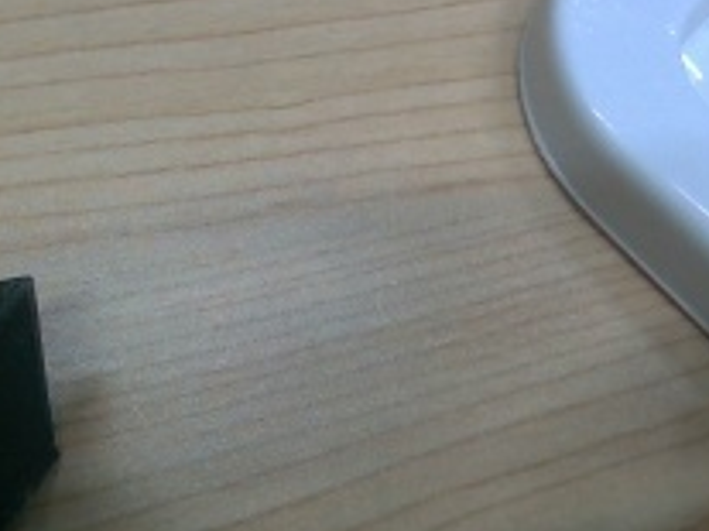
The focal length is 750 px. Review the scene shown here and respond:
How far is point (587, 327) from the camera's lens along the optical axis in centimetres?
10.8

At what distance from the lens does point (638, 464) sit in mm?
99

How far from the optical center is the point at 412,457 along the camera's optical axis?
0.099 metres

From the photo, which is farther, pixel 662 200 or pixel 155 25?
pixel 155 25

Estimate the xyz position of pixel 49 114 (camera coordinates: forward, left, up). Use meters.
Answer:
(0.121, 0.050, 0.025)

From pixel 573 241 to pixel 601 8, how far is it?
3.6 centimetres

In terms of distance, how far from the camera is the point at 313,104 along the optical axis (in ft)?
0.406

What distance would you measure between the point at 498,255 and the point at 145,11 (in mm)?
75

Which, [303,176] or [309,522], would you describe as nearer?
[309,522]

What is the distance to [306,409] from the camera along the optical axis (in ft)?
0.331

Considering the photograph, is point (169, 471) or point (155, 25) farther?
point (155, 25)

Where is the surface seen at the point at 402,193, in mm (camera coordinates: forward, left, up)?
(117, -7, 11)

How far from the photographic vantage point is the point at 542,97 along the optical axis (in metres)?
0.117

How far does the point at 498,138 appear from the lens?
0.122 m

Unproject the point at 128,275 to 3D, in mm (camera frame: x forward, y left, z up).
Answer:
(109, 33, -2)

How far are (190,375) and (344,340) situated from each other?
0.072 ft

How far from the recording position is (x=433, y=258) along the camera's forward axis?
11.2 centimetres

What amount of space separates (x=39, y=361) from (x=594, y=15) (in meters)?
0.093

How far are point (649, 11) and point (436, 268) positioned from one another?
52 mm

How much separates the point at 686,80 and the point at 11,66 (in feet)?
0.355

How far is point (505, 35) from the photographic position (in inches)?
5.18
